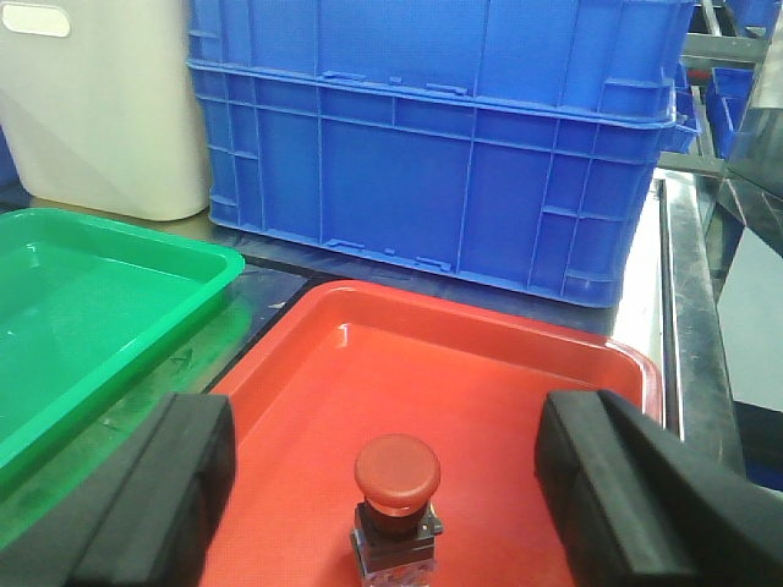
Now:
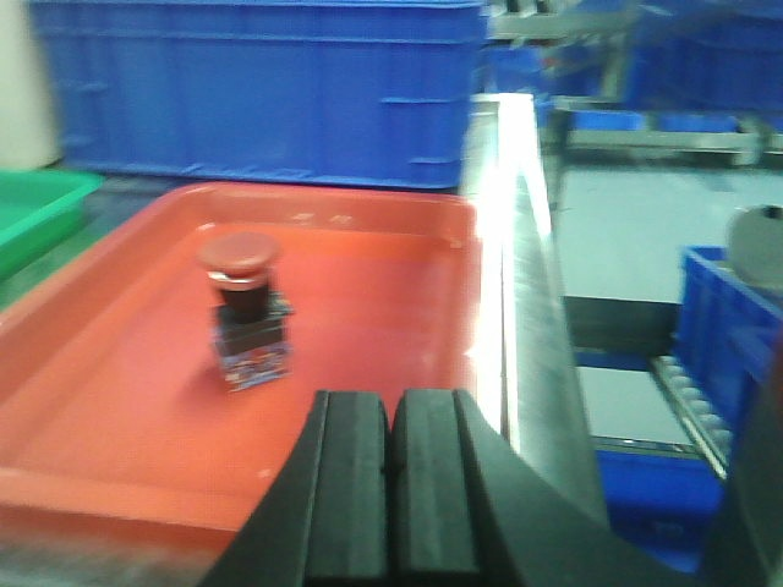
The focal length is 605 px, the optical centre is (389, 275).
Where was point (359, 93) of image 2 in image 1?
[516, 197]
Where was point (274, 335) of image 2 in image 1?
[424, 554]
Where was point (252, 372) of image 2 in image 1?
[392, 584]
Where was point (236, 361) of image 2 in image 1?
[377, 574]
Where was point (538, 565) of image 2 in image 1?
on the gripper
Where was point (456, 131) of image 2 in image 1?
[621, 249]
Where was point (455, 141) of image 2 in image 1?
[618, 258]
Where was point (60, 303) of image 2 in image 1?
hidden
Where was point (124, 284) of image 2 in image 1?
[261, 410]
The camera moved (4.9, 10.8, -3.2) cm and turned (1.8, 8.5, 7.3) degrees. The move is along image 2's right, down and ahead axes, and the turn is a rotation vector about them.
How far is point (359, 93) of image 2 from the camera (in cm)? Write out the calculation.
In image 1: (516, 197)
Lens distortion: small
Without the rotation = (516, 197) rotated by (-1.8, -8.5, -7.3) degrees = (415, 208)
Disparity in y = 208 - 93 = 115 px
Pixels from centre = 208 - 275 = -67 px
Depth = (focal length * move down - pixels from centre * move ahead) / disparity = (605 * 10.8 - (-67) * (-3.2)) / 115 = (6534 - 214.4) / 115 = 6319.6 / 115 = 55.0 cm
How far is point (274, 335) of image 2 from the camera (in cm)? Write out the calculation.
In image 1: (424, 554)
Lens distortion: small
Without the rotation = (424, 554) rotated by (-1.8, -8.5, -7.3) degrees = (371, 576)
Disparity in y = 576 - 335 = 241 px
Pixels from centre = 576 - 275 = 301 px
Depth = (focal length * move down - pixels from centre * move ahead) / disparity = (605 * 10.8 - 301 * (-3.2)) / 241 = (6534 - (-963.2)) / 241 = 7497.2 / 241 = 31.1 cm
